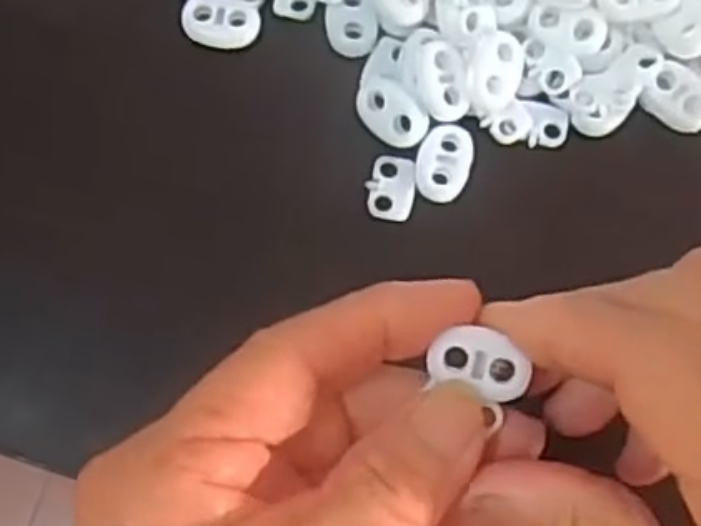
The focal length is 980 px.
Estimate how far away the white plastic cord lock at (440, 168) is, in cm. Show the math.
Edge pixels: (444, 125), (444, 204)
Actual size ≈ 2.2 cm
Apparent size = 204 − 125 = 79 px
Depth = focal length × actual size ÷ apparent size = 980 × 2.2 ÷ 79 = 27.3 cm
